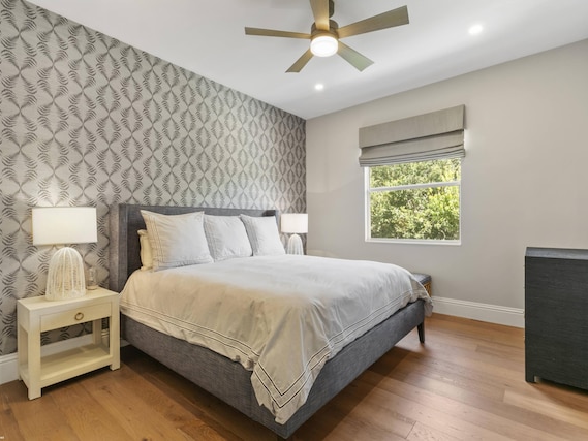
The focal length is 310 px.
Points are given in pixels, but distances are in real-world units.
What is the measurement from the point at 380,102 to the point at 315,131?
1103mm

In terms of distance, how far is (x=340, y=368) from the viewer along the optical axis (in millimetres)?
1668

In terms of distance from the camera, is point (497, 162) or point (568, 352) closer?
point (568, 352)

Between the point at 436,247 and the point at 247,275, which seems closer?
the point at 247,275

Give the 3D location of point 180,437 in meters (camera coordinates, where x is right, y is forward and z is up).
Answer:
(-0.58, 1.57, -1.11)

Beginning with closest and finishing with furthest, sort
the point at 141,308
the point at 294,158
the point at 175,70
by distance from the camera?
the point at 141,308, the point at 175,70, the point at 294,158

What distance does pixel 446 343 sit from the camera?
277cm

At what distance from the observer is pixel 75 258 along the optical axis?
2.21 m

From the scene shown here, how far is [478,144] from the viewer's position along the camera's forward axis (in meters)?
3.37

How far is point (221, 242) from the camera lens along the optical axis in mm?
3039

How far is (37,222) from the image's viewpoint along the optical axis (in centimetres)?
206

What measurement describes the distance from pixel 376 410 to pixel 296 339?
2.72ft

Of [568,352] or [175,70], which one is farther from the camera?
[175,70]

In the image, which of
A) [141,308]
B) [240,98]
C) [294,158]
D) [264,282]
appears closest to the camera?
[264,282]

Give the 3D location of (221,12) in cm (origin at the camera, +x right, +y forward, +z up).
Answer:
(-56, 239, 161)

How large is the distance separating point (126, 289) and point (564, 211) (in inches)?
156

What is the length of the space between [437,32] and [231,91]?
2.30 metres

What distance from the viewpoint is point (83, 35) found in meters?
2.56

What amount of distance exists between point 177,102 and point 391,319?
115 inches

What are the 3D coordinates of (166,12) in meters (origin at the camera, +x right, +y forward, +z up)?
(-0.98, 2.38, 1.61)

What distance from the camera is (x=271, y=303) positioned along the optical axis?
5.16 feet

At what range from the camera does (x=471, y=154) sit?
342 cm

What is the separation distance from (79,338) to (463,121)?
4.26m
